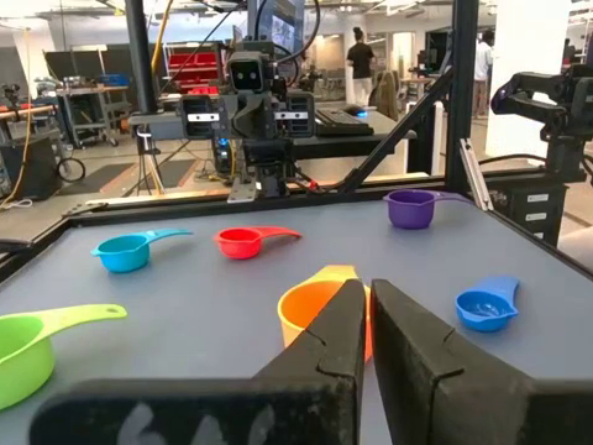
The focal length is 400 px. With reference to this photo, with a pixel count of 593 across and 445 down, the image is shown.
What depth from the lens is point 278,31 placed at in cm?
114.5

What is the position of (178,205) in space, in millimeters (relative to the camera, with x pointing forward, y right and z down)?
(779, -222, -31)

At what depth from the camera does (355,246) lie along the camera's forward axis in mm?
563

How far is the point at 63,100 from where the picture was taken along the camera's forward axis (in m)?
4.783

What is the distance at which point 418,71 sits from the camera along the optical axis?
13.557ft

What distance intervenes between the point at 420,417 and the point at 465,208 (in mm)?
673

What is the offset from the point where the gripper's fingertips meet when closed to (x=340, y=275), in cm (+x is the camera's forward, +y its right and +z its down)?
(28.9, 2.5, 3.2)

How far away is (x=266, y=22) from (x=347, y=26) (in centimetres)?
354.7

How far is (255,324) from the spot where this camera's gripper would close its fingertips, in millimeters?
317

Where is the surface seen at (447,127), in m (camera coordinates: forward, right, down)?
(0.734, 0.286, -0.179)

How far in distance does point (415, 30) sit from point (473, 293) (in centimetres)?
449.0

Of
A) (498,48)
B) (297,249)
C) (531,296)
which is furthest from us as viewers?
(498,48)

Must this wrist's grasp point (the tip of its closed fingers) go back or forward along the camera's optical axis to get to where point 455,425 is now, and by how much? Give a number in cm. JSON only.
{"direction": "back", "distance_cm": 5.9}

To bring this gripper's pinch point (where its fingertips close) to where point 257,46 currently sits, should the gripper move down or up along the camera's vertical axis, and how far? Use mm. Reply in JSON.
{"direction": "up", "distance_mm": 282}

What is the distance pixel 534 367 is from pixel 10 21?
219.91 inches

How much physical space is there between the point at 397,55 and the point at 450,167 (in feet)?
13.036

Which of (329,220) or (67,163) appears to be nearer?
(329,220)

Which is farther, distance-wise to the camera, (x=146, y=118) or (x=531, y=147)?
(x=531, y=147)

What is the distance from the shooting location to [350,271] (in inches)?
15.84

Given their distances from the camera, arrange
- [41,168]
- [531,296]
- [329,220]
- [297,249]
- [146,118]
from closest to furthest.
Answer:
[531,296], [297,249], [329,220], [146,118], [41,168]

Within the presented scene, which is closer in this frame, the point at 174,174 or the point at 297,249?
the point at 297,249

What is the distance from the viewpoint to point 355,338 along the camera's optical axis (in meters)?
0.070

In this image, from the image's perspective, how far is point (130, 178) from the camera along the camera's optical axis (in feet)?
14.291

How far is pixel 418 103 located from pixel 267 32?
546mm

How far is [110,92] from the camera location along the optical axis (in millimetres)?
4967

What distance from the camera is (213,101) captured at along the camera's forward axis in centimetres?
58.9

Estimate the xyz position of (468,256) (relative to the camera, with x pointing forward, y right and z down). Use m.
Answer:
(0.506, 0.226, 0.045)
